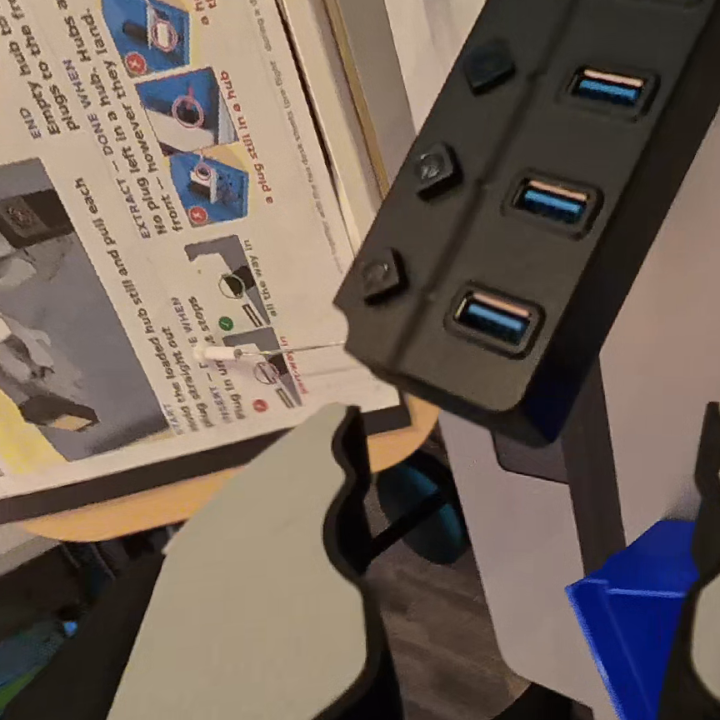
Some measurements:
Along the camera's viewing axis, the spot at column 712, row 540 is 8.6 centimetres out.
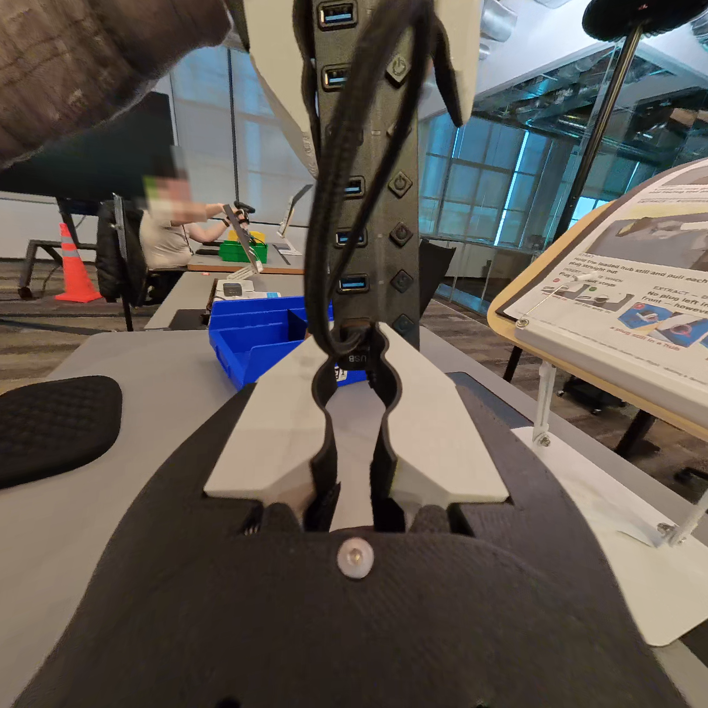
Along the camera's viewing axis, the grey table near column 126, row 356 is 52.2 centimetres out.
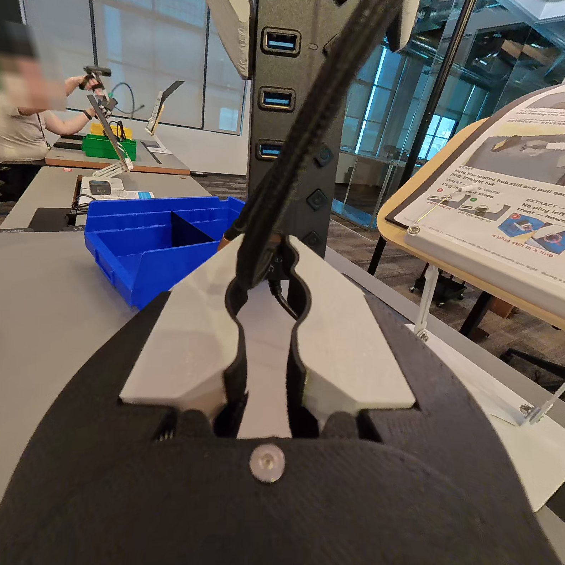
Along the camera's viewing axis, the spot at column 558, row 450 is 33.1 centimetres out.
